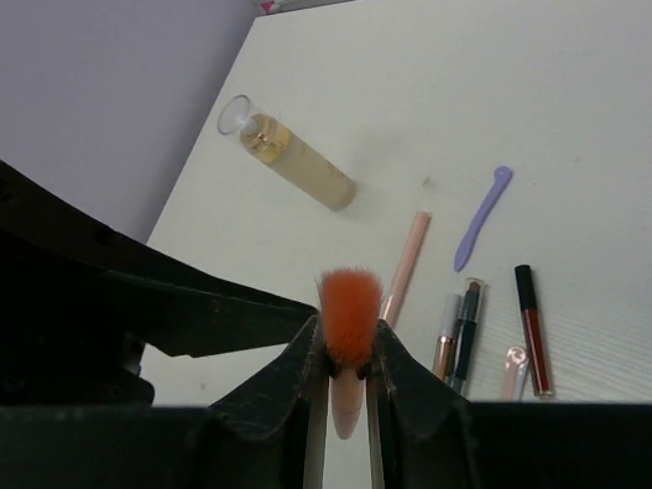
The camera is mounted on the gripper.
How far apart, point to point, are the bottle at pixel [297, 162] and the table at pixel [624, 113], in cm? about 29.0 cm
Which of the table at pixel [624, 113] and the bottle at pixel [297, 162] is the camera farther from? the bottle
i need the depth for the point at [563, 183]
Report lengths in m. about 0.400 m
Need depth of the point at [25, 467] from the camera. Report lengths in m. about 0.032 m
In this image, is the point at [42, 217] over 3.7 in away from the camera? yep
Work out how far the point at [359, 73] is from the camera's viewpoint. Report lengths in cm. about 62.5 cm
